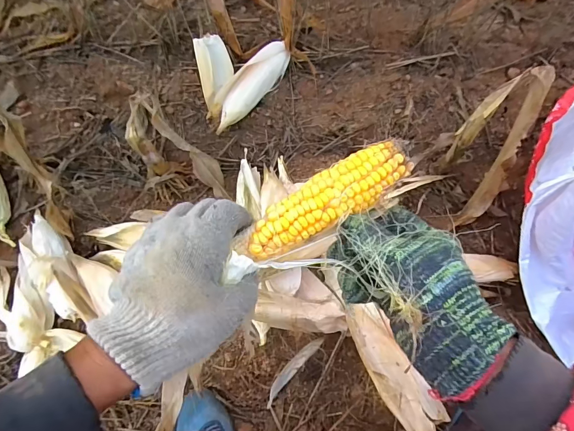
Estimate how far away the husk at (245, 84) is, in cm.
86.6
